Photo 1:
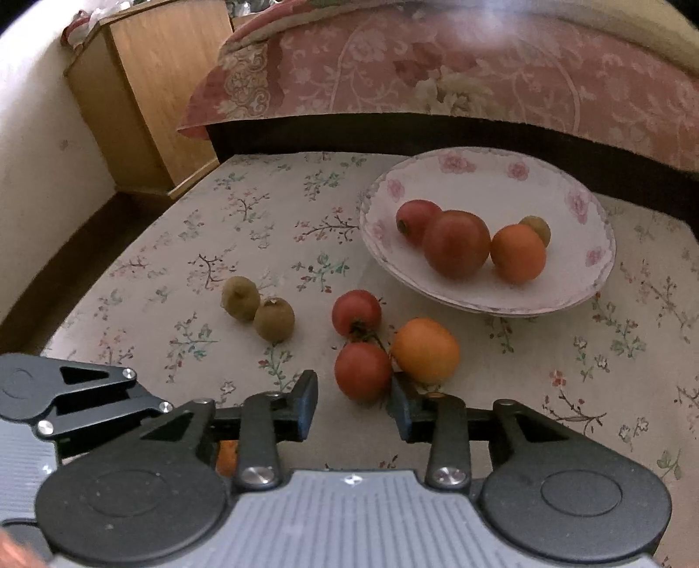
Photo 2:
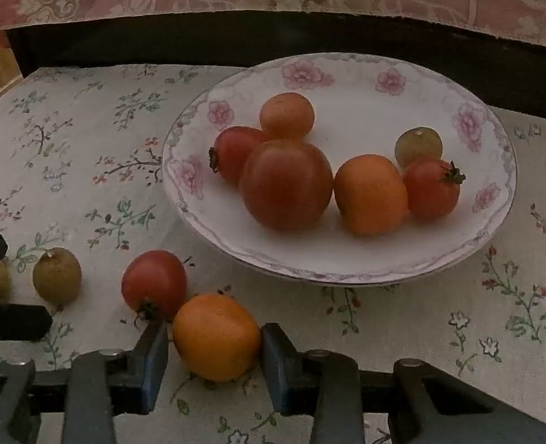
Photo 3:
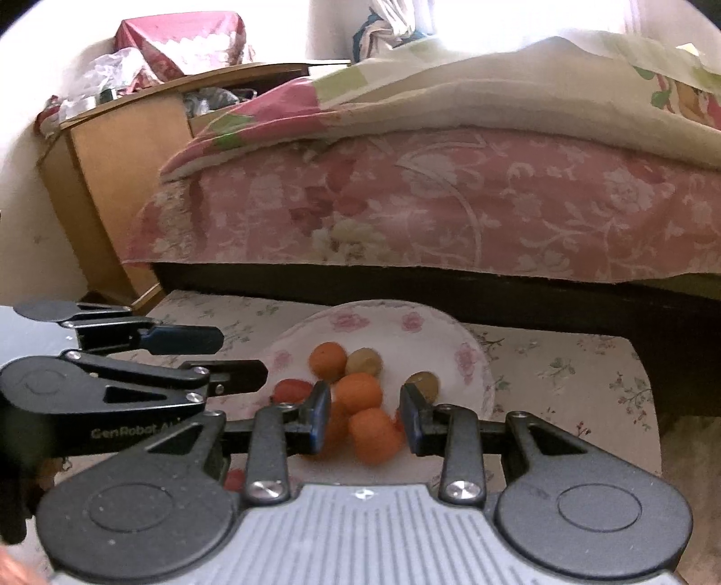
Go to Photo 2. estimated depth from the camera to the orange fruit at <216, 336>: 13.0 centimeters
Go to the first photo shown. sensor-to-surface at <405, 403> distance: 10.5 centimeters
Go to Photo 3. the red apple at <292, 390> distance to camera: 23.2 centimeters
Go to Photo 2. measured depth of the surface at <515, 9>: 21.5 centimeters
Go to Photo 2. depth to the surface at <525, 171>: 22.4 centimeters
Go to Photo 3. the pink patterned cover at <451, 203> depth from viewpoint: 24.9 centimeters
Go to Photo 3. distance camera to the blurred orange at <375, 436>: 19.0 centimeters
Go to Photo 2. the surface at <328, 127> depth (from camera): 25.3 centimeters
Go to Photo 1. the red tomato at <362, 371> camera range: 15.0 centimeters
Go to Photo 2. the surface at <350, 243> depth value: 19.0 centimeters
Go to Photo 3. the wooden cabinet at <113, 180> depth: 60.1 centimeters
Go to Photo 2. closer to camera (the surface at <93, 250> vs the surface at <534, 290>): The surface at <534, 290>
